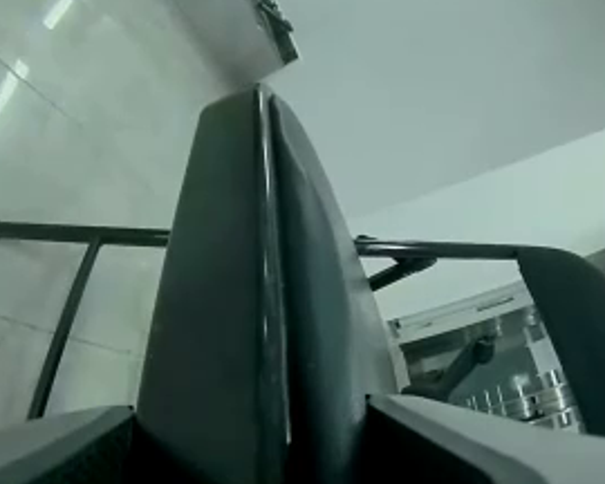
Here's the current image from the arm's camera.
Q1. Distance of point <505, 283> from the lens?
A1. Seen from the camera, point <505, 283> lies at a depth of 85.6 in.

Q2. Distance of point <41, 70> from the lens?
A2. Seen from the camera, point <41, 70> lies at a depth of 19.0 in.

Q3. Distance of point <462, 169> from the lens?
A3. Seen from the camera, point <462, 169> lies at a depth of 43.9 in.

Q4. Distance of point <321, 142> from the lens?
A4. Seen from the camera, point <321, 142> lies at a depth of 54.4 in.

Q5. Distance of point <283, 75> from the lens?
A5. Seen from the camera, point <283, 75> lies at a depth of 66.1 in.

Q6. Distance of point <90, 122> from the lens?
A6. Seen from the camera, point <90, 122> lies at a depth of 23.2 in.

